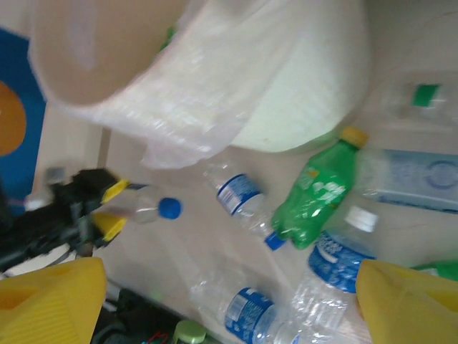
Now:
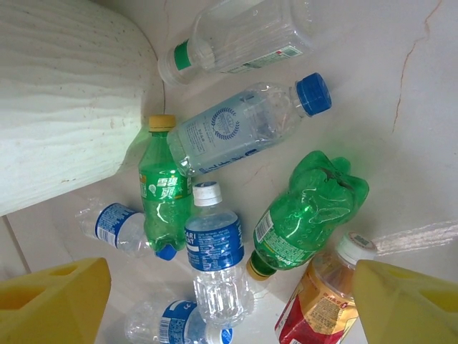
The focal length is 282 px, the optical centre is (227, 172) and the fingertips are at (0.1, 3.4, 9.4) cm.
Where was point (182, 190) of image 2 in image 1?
[338, 202]
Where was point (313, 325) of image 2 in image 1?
out of view
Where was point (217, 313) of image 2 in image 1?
[313, 325]
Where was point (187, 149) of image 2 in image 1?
[381, 174]
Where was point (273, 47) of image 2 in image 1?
out of view
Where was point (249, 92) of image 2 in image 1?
out of view
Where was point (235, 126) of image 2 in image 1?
[452, 183]
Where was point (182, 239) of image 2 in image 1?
[309, 241]
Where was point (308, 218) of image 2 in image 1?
out of view
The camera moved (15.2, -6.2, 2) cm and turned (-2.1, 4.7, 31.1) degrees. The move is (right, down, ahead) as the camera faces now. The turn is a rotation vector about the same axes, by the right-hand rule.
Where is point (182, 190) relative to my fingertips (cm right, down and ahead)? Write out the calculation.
Same point in image 1: (338, 202)
Lens distortion: small
With the camera's turn undone = (338, 202) rotated by (2.1, -4.7, -31.1) degrees = (310, 138)
Parallax in x = 310 - 182 = 128 px
Pixels from centre = 310 - 227 = 83 px
Depth = (focal length * move right - pixels from centre * move ahead) / parallax = (282 * 15.2 - 83 * 2) / 128 = (4286.4 - 166) / 128 = 4120.4 / 128 = 32.2 cm
Right of the camera = (x - centre x) * depth / focal length = (182 - 227) * 32.2 / 282 = -5.1 cm
Down from the camera = (y - centre y) * depth / focal length = (190 - 172) * 32.2 / 282 = 2.1 cm
From the fingertips = (right, down, depth) - fingertips = (-5.1, 2.1, 32.2) - (0.1, 3.4, 9.4) = (-5.2, -1.3, 22.8) cm
Between the fingers? no
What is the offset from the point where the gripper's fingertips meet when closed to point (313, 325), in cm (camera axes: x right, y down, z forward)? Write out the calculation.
Same point in image 1: out of view, so can't triangulate
Depth by eye ~ 25.2 cm
Right of the camera = (x - centre x) * depth / focal length = (313 - 227) * 25.2 / 282 = 7.7 cm
Down from the camera = (y - centre y) * depth / focal length = (325 - 172) * 25.2 / 282 = 13.7 cm
From the fingertips = (right, down, depth) - fingertips = (7.7, 13.7, 25.2) - (0.1, 3.4, 9.4) = (7.6, 10.3, 15.8) cm
Between the fingers? no
